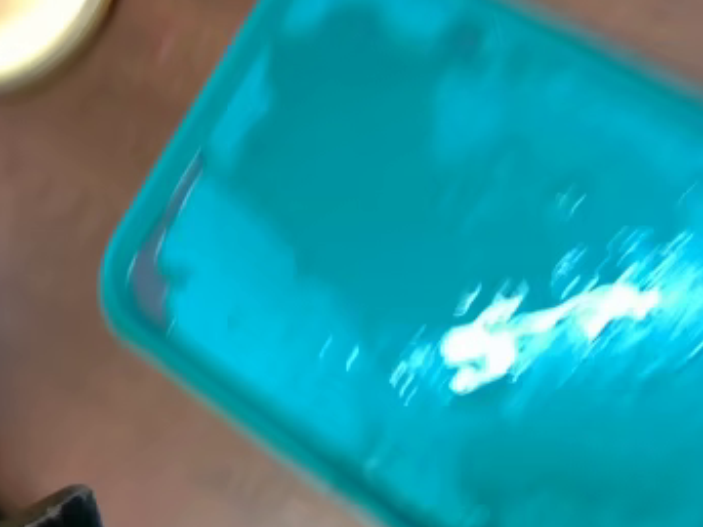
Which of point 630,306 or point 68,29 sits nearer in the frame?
point 630,306

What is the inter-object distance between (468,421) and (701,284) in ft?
0.51

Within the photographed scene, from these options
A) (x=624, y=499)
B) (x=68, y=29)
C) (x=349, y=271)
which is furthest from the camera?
(x=68, y=29)

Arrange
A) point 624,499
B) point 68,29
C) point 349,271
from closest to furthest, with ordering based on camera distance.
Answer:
point 624,499
point 349,271
point 68,29

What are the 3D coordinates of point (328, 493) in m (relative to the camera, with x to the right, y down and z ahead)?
(-0.013, 0.138, 0.400)

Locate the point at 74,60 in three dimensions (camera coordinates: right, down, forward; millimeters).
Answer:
(-198, -146, 505)

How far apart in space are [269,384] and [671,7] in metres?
0.34

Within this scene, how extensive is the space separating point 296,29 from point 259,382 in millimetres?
233

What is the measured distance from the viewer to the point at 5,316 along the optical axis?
486 millimetres

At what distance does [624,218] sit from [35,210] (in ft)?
1.30

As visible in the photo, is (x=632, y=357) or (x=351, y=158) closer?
(x=632, y=357)

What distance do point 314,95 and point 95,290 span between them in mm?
198

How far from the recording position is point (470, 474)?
376mm

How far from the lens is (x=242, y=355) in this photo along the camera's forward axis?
16.74 inches

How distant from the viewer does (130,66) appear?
49.1cm

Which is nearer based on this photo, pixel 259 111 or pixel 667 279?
pixel 667 279

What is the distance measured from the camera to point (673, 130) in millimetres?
374

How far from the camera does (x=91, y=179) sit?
484 millimetres

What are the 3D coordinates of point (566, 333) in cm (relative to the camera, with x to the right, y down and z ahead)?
(12.4, 4.0, 37.2)

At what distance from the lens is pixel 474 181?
40.2 centimetres

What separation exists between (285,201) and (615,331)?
0.714 feet

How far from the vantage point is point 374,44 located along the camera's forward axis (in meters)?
0.44

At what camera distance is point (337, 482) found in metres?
0.39
